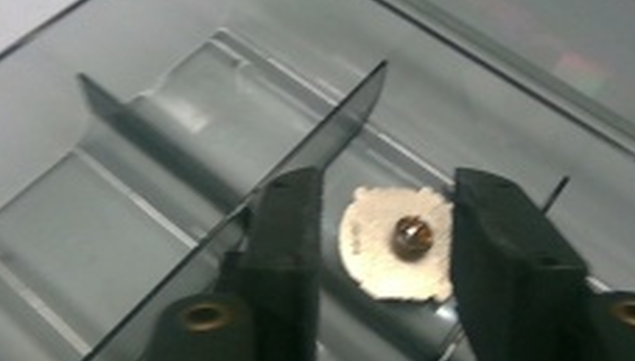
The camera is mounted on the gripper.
The box at x=23, y=214 and the spot at x=244, y=65 are 8 cm apart.
The range from the camera to the small pale round disc at x=393, y=242 is 17 cm.
Depth comparison of the lid at x=608, y=4 and the box at x=23, y=214: the farther is the lid.
The distance between the lens and the thin dividers at x=163, y=146 is 18 cm.
The distance of the small pale round disc at x=393, y=242 from the spot at x=482, y=270 is about 8 cm.
Comparing the spot at x=166, y=32 with the spot at x=65, y=334, the object at greater depth is the spot at x=166, y=32.
Comparing how far the spot at x=244, y=65 and the spot at x=482, y=270 are from the camera, the farther is the spot at x=244, y=65.
Looking through the camera, the spot at x=76, y=258 is about 17 cm away.
